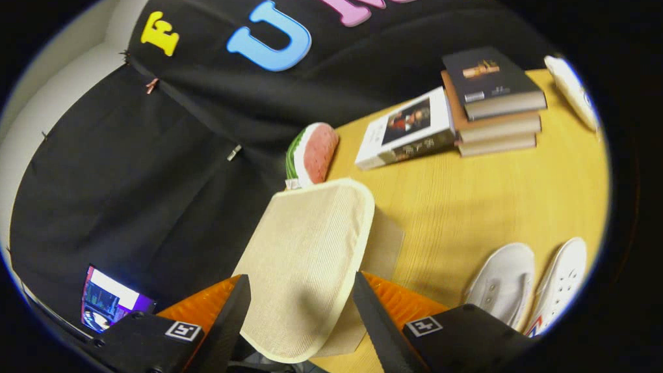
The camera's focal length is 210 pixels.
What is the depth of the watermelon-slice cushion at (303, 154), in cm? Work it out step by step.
Real span ~ 14.1 cm
Opposite edges: (288, 150), (331, 164)
Span in the image = sqrt((331 - 288)**2 + (164 - 150)**2) = 45 px
Depth = focal length * real span / span in the image = 210 * 14.1 / 45 = 65.8 cm
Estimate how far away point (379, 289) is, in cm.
11.4
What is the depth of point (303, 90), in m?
0.753
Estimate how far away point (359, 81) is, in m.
0.643
